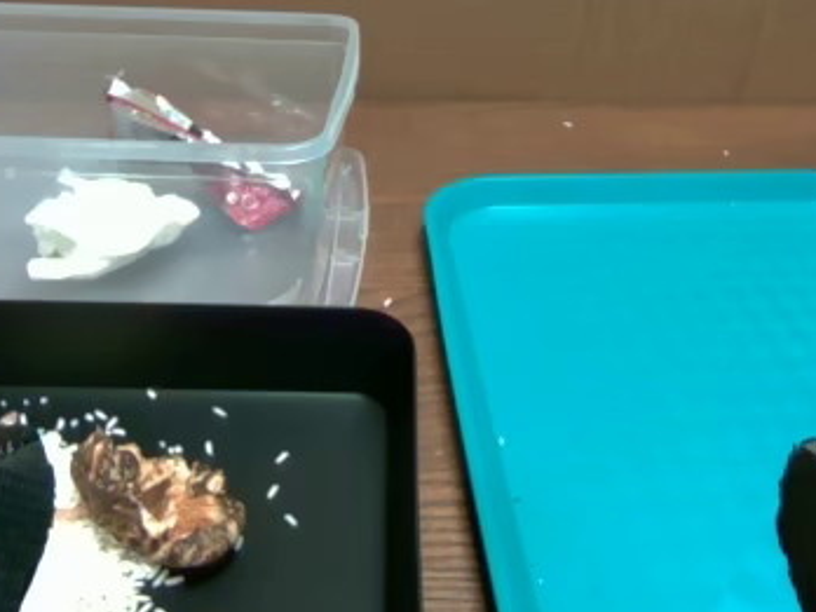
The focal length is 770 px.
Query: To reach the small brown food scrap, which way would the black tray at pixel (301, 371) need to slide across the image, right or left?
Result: Left.
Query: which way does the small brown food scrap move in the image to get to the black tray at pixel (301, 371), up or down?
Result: Up.
